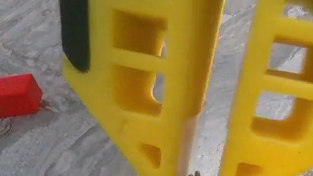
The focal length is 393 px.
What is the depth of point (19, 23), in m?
0.51
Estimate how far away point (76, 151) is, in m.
0.35
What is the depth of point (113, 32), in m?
0.07
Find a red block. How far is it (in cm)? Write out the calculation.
Pixel: (5, 97)
Opposite edges: (2, 77), (7, 117)
Size in pixels = √((7 − 2)² + (117 − 77)²) = 40 px
Physical size ≈ 4.0 cm
Distance = focal length × physical size ÷ size in pixels = 393 × 4.0 ÷ 40 = 39.3 cm
